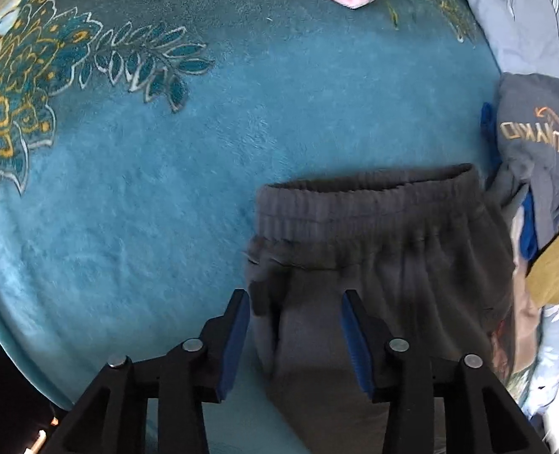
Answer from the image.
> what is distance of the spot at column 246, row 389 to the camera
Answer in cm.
17.0 cm
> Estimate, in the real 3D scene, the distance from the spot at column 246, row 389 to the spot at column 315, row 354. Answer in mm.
64 mm
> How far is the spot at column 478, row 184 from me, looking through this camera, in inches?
7.7 in
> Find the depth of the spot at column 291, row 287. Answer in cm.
16.3 cm
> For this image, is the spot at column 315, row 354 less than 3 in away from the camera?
no
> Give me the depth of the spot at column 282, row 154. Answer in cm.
17.2 cm
